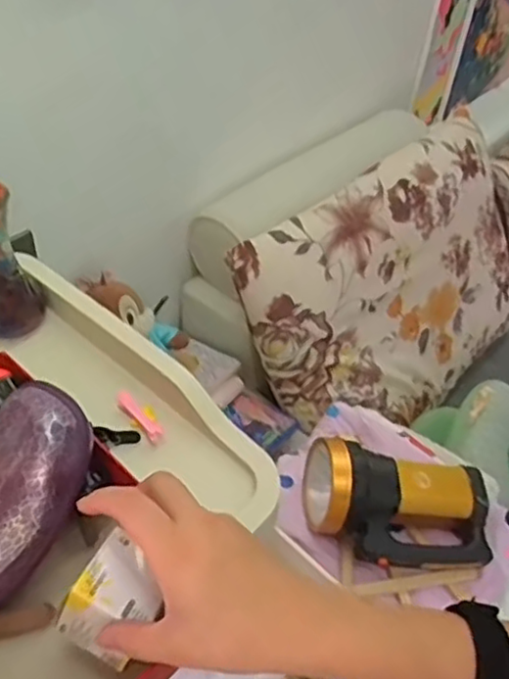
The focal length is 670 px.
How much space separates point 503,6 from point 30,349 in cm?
125.8

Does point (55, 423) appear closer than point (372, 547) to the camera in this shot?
Yes

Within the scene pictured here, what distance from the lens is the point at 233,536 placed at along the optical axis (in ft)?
1.24

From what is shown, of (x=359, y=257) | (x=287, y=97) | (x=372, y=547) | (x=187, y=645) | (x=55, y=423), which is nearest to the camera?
(x=187, y=645)

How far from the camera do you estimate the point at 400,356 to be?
112.6cm

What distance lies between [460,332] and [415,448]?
0.48 meters

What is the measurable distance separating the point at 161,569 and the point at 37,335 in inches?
14.13

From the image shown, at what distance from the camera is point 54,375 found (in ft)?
2.15

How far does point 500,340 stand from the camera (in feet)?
4.58

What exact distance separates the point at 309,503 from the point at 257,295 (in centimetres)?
31.5

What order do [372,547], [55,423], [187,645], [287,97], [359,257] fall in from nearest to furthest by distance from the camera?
[187,645] < [55,423] < [372,547] < [359,257] < [287,97]

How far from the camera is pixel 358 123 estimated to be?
1.26 m

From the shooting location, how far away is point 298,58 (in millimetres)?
1141

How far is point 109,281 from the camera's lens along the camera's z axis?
0.92m

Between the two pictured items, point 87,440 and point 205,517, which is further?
point 87,440

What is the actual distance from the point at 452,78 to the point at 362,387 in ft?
2.59

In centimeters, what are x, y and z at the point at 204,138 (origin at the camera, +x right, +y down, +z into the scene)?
(-10.3, -41.3, 135.1)

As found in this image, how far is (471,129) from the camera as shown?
1.19 metres

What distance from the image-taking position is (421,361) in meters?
1.18

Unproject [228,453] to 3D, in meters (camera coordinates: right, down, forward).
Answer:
(-0.022, 0.097, 0.576)

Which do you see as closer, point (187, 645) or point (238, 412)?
point (187, 645)

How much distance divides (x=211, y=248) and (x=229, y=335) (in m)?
0.15

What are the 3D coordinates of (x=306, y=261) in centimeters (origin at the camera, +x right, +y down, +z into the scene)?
(7.5, -11.2, 94.5)
